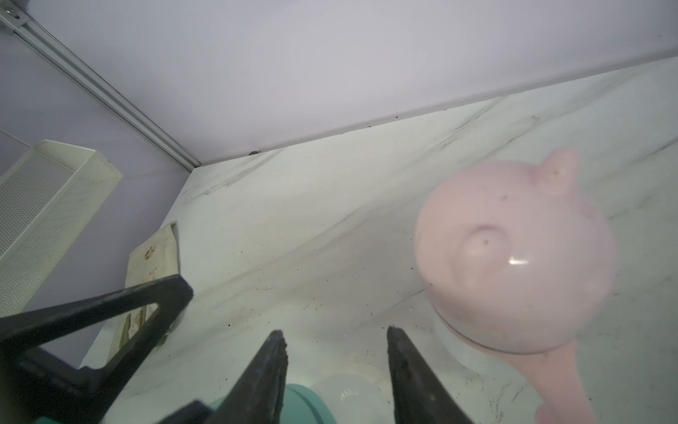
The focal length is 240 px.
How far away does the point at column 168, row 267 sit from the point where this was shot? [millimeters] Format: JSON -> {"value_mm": 442}
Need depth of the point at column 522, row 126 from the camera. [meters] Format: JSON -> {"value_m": 0.293}
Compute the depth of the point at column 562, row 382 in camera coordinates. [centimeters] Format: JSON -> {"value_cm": 10.0}
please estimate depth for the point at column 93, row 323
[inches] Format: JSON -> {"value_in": 4.3}
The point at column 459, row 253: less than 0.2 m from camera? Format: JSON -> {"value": true}
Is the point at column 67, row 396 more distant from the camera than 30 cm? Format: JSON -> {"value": false}
